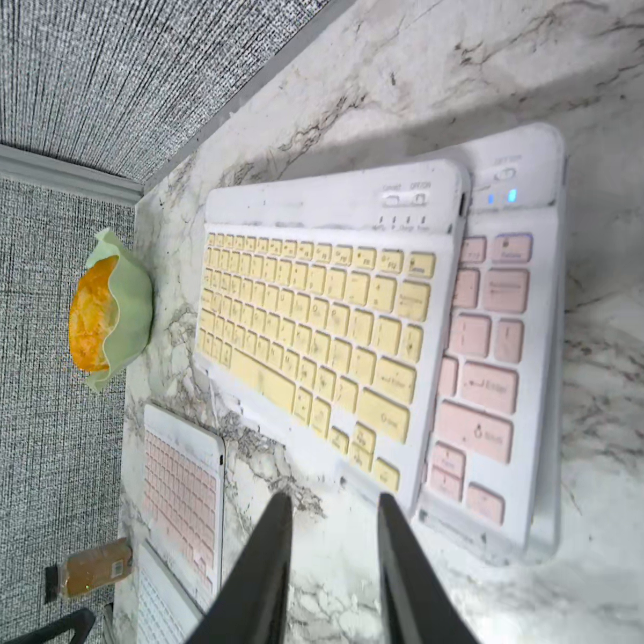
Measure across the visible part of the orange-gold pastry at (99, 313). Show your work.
True size ≈ 6.8 cm
Edge pixels: (69, 313), (117, 314)
Size in the image = √((117 - 69)² + (314 - 313)²) = 48 px
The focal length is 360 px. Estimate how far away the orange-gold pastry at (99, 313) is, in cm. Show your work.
Depth = focal length × true size / size in the image = 360 × 6.8 / 48 = 51.0 cm
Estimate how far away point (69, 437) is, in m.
0.667
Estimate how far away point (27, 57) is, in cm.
39.9
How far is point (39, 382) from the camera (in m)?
0.639
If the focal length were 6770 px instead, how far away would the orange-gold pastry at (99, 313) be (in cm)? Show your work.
Depth = focal length × true size / size in the image = 6770 × 6.8 / 48 = 959.1 cm
